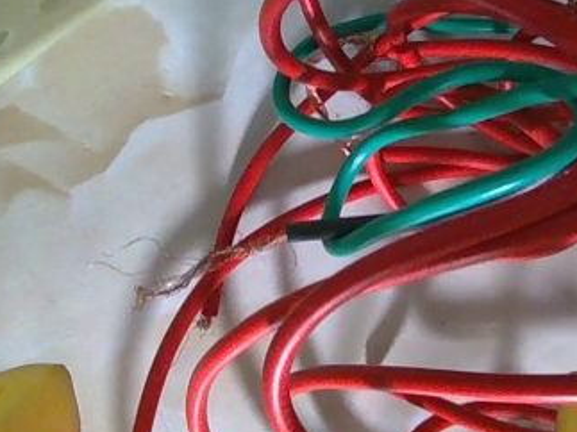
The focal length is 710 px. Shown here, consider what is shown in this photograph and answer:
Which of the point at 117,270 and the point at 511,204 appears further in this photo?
the point at 117,270

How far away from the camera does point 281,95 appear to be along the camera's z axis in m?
0.113

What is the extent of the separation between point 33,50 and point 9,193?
2.7 cm

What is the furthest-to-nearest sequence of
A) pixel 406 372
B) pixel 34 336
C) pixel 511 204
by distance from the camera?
pixel 34 336 > pixel 406 372 > pixel 511 204

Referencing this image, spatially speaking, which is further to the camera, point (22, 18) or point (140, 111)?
point (140, 111)

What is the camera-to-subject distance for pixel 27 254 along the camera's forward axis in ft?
0.435

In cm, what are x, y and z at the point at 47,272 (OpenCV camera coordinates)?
(-4.5, 1.0, 13.3)

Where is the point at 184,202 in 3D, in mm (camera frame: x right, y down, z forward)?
(-20, -3, 136)

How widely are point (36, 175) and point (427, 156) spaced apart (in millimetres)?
75

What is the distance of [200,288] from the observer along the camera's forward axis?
0.436ft

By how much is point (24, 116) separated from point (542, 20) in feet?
0.308

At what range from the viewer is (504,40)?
4.41 inches

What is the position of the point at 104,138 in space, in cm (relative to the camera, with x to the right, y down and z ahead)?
(-3.5, -1.5, 13.4)

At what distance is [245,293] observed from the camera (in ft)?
0.450

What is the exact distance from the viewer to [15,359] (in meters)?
0.132

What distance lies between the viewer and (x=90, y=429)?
0.134 metres

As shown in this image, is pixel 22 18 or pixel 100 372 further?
pixel 100 372

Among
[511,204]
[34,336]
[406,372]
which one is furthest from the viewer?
[34,336]

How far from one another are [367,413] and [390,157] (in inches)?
1.96

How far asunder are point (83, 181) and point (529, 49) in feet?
0.274

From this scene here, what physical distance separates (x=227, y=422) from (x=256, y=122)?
0.057m

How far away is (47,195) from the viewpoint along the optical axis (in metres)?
0.133

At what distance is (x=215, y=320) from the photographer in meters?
0.137
